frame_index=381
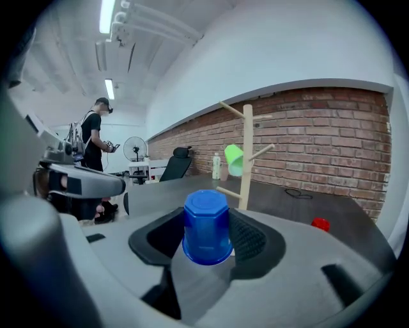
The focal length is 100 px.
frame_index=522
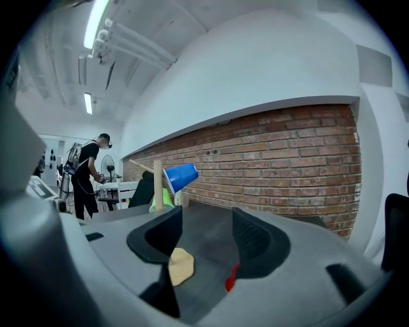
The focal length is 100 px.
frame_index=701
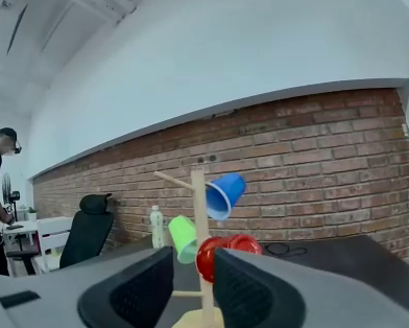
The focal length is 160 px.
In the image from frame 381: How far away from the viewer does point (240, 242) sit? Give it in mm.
75
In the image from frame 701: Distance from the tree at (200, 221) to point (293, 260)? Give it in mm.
490
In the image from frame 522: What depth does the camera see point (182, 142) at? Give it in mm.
1053
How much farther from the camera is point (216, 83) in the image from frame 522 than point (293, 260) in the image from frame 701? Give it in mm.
164
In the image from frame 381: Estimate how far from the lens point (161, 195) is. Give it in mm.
481
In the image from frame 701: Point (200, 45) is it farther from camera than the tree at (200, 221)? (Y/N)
Y
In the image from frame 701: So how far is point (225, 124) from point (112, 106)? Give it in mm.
881
